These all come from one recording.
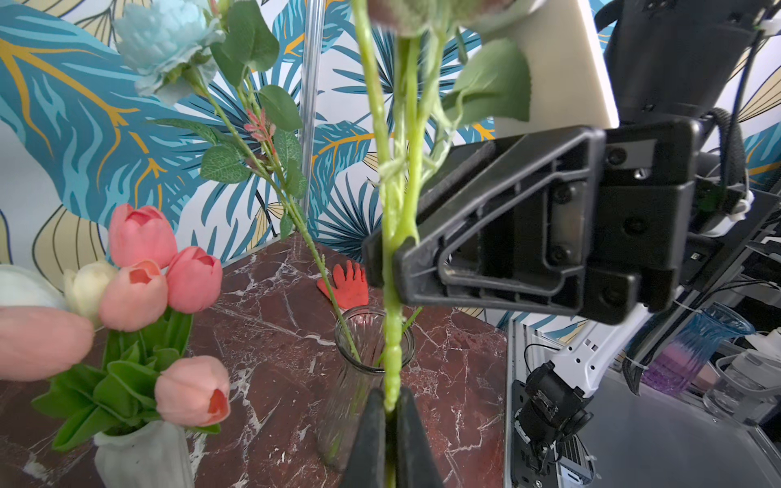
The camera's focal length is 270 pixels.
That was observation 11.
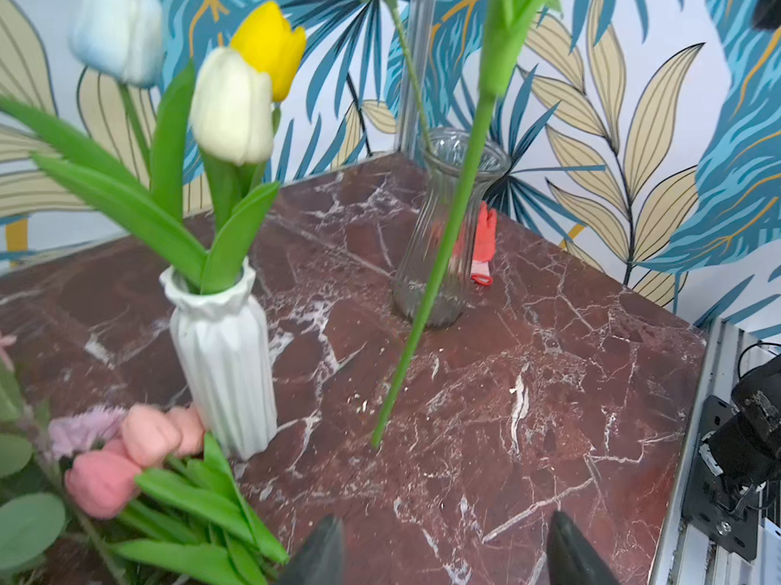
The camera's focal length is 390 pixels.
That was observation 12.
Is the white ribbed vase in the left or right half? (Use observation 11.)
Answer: left
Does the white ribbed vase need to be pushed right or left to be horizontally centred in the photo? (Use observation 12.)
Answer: right
